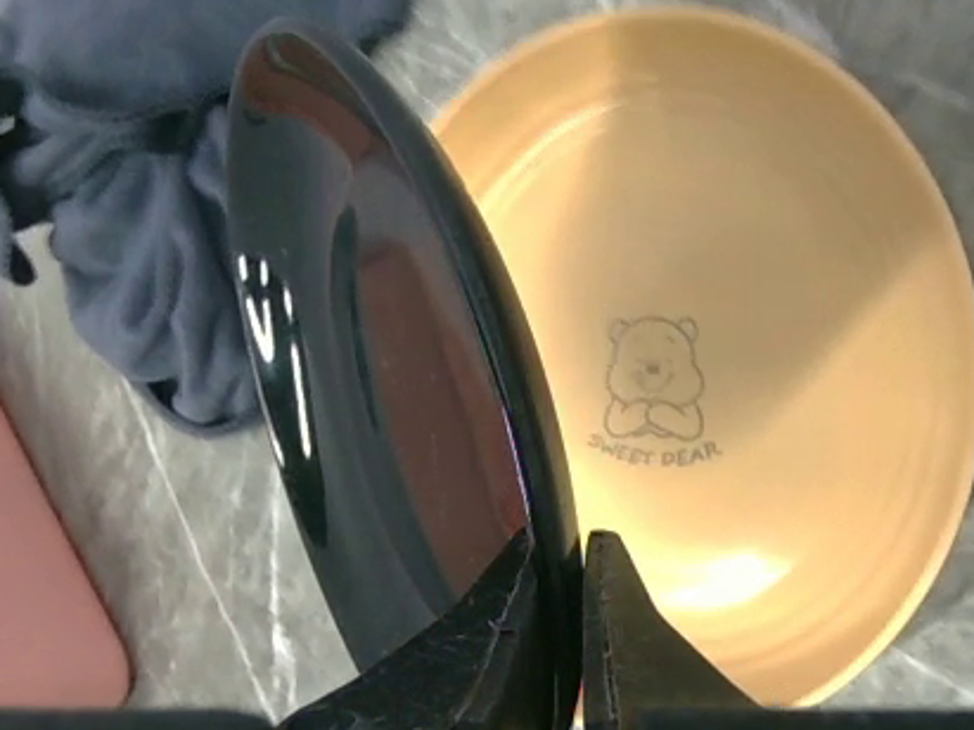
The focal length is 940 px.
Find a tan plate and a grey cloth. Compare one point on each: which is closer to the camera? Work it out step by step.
Tan plate: at (721, 228), depth ≈ 26.4 cm
Grey cloth: at (86, 110), depth ≈ 33.6 cm
Depths: 26.4 < 33.6
Closer: tan plate
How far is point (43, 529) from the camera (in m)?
0.47
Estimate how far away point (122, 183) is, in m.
0.36
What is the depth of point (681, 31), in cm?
23.7
